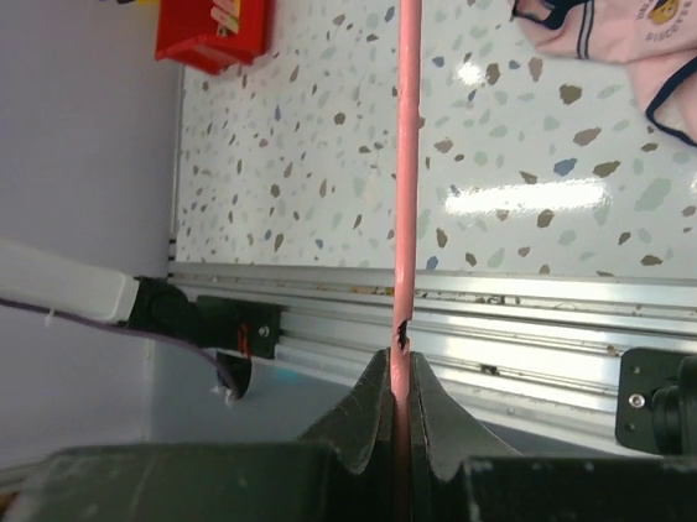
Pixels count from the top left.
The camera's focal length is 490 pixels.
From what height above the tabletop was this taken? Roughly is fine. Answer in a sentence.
The camera is at 37 cm.
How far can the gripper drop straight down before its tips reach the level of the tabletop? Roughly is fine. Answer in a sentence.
I'd estimate 25 cm.
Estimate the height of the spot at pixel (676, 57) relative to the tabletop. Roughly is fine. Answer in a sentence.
Its height is 2 cm.
